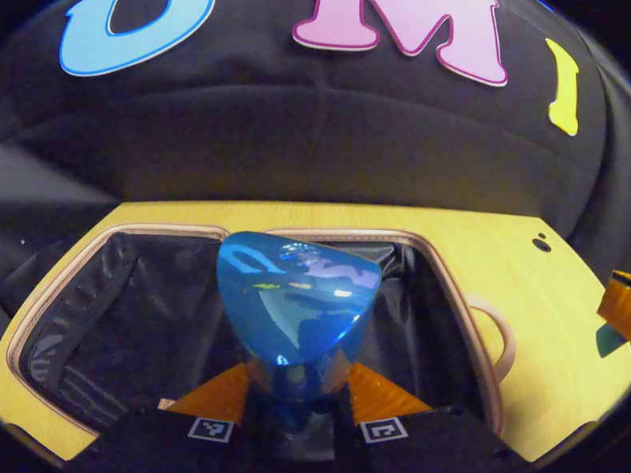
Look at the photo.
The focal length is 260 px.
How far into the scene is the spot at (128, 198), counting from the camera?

18.4 inches

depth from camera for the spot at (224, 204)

19.5 inches

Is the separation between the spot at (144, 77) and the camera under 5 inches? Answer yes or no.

No

